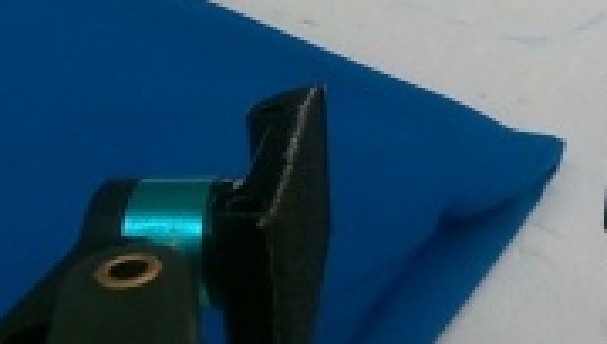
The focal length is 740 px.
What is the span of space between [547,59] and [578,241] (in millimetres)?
71

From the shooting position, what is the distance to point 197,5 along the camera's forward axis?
10.14 inches

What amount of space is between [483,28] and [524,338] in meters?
0.114

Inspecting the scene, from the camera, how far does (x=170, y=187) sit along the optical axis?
0.090 meters

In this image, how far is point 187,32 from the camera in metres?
0.246

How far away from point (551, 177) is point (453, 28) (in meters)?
0.069

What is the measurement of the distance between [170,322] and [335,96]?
16.0 cm

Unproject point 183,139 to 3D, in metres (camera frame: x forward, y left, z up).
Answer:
(0.213, 0.033, 0.009)

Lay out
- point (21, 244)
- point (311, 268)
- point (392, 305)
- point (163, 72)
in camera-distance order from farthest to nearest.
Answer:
1. point (163, 72)
2. point (21, 244)
3. point (392, 305)
4. point (311, 268)

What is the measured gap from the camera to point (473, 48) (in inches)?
9.28

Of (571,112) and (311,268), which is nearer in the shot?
(311,268)

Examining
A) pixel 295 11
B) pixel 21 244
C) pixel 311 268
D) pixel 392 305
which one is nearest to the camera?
pixel 311 268

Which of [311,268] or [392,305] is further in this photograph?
[392,305]

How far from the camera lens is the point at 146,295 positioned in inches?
2.76

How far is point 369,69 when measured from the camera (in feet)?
0.755

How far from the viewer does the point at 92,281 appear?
0.072 meters

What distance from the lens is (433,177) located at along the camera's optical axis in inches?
7.70

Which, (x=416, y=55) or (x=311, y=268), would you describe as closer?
(x=311, y=268)

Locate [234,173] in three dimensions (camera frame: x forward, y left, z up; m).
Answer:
(0.204, 0.018, 0.000)

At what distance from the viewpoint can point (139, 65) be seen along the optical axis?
0.237 m

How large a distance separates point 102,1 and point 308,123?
18.4 centimetres

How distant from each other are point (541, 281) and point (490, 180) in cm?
3.1

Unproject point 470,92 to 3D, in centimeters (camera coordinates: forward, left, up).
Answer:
(22.4, -5.2, 2.5)
